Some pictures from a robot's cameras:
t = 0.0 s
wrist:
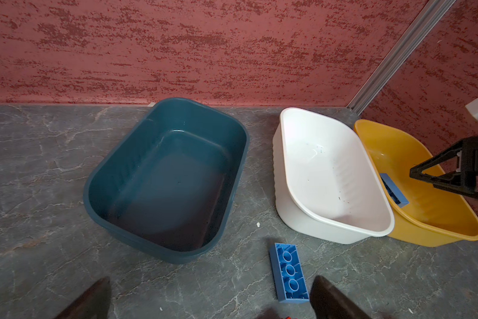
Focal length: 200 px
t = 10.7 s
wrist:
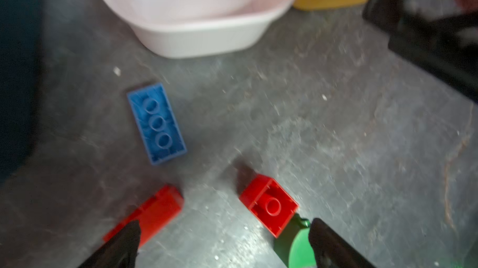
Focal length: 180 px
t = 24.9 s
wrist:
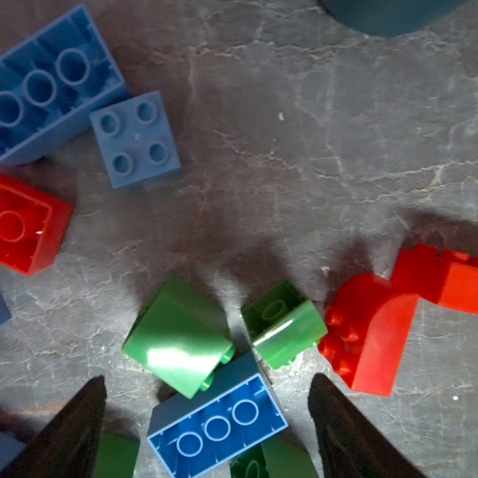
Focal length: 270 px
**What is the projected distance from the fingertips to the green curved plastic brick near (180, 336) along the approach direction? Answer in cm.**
About 2.5 cm, forward only.

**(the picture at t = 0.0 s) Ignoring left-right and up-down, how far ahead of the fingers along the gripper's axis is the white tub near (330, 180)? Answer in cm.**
I'd say 28.7 cm.

